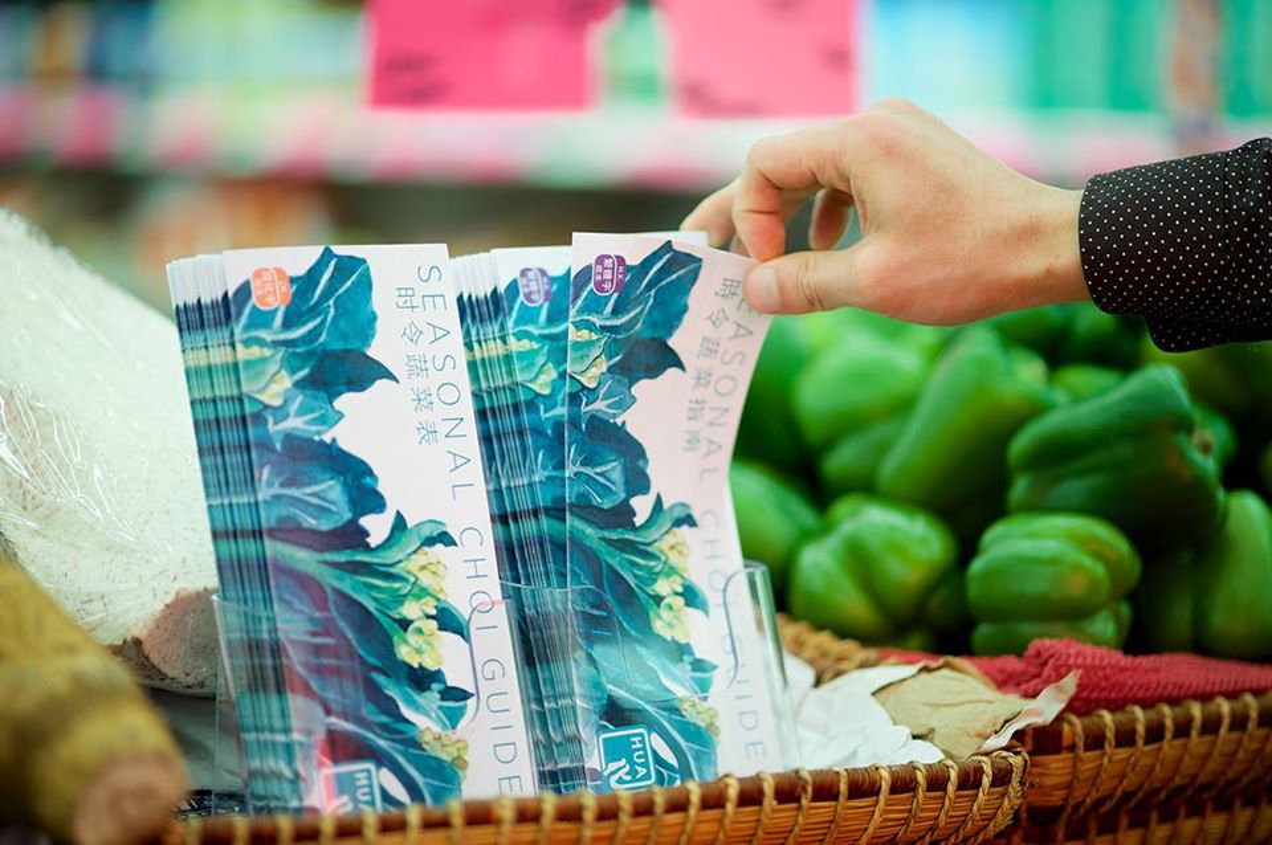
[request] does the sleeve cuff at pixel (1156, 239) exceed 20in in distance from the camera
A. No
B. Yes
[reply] B.
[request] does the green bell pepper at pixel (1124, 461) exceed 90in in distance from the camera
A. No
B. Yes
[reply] A.
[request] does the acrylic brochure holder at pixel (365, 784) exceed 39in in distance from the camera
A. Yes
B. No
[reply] B.
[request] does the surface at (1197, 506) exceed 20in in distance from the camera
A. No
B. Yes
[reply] B.
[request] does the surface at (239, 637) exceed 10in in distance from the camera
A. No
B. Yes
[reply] B.
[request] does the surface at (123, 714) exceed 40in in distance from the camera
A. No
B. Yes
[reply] A.
